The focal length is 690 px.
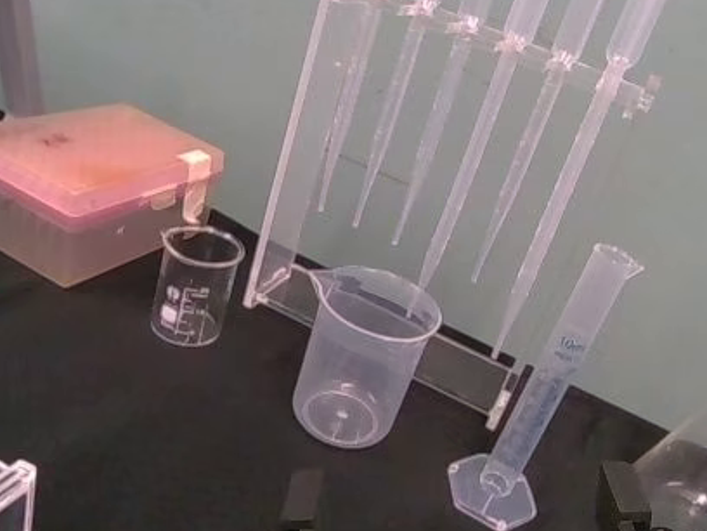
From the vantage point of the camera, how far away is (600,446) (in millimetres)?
359

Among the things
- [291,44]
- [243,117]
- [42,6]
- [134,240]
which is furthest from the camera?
[42,6]

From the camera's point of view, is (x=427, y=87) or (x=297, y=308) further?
(x=427, y=87)

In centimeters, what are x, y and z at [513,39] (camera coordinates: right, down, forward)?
(7.4, -10.4, 30.6)

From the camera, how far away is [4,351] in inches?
12.34

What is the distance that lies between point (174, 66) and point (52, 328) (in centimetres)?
49.3

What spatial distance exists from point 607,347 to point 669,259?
0.363 feet

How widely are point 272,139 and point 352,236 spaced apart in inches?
5.30

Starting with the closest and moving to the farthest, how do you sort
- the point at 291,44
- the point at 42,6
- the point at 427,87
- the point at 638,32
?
the point at 638,32 < the point at 427,87 < the point at 291,44 < the point at 42,6

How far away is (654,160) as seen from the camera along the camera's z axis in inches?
22.68

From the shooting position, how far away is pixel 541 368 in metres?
0.273

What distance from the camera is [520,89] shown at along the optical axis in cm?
60.8

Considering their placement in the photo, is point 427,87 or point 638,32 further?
point 427,87

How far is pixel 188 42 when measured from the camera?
0.739 metres

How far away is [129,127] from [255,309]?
13.7 cm

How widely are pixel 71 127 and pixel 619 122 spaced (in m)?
0.416

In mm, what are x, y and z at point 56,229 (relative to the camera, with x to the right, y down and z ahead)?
(-143, -18, 345)

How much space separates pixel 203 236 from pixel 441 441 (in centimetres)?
15.7

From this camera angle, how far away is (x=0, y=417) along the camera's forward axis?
283 mm

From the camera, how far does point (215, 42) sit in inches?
28.54

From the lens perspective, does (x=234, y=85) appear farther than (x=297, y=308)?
Yes

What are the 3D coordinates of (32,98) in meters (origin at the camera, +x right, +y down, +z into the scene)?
(-0.201, -0.106, 0.447)

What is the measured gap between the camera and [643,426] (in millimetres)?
386
